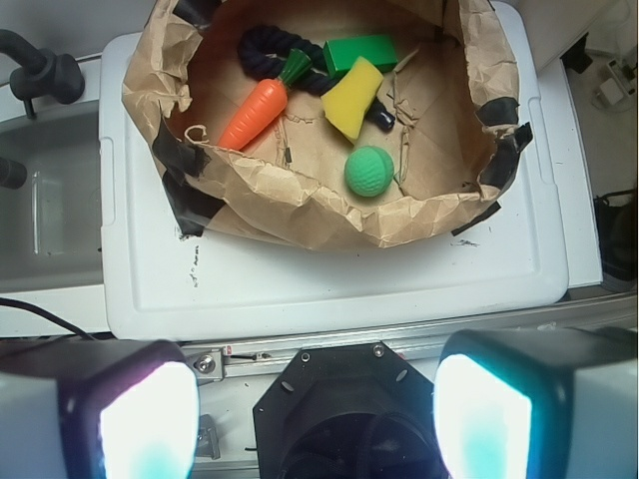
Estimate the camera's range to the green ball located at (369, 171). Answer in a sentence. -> The depth at the green ball located at (369, 171) is 10.4 inches.
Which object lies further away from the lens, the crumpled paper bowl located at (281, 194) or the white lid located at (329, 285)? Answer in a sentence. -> Between the crumpled paper bowl located at (281, 194) and the white lid located at (329, 285), the one lying at greater depth is the white lid.
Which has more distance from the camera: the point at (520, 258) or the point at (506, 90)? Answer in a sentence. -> In terms of distance to the camera, between the point at (506, 90) and the point at (520, 258) the larger belongs to the point at (520, 258).
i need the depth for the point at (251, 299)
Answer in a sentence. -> The distance from the camera to the point at (251, 299) is 11.0 inches.
